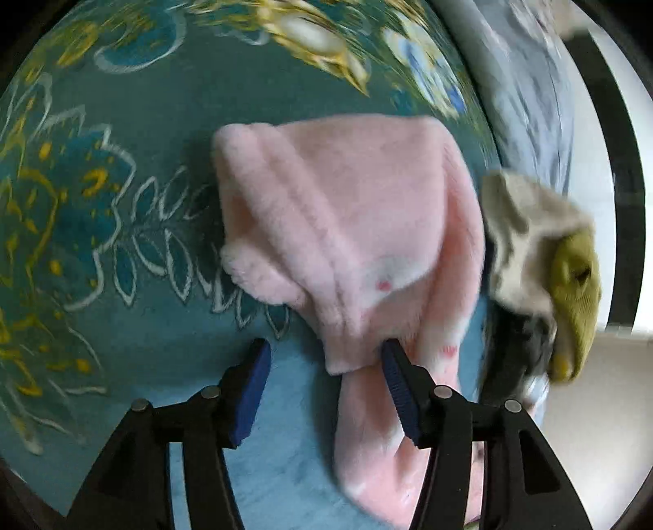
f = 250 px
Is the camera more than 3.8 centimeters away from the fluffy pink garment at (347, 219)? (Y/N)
Y.
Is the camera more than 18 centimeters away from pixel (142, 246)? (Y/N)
N.
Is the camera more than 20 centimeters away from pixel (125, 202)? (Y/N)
N.
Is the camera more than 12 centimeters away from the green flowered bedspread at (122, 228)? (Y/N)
N.
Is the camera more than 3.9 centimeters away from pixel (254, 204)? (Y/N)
Y.
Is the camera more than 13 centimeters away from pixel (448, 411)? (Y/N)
N.
